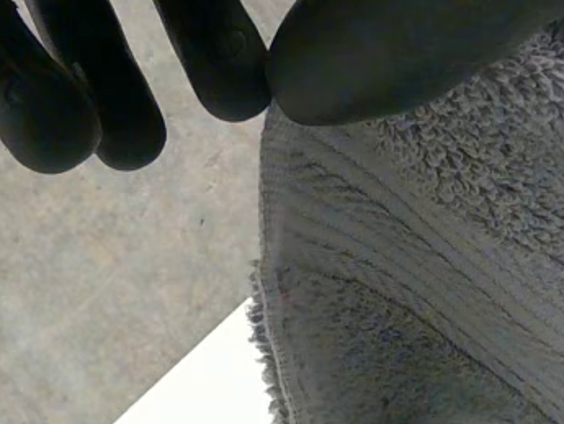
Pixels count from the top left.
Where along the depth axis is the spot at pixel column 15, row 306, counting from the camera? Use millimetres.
668

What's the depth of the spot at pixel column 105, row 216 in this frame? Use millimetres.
681

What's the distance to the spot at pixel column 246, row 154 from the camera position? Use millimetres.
714

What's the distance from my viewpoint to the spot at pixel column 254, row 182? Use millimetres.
719

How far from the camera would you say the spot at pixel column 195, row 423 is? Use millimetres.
583

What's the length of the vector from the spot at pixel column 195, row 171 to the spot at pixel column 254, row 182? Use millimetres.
67

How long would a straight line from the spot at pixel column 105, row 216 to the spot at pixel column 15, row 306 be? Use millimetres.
134

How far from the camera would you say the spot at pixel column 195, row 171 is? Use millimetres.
701

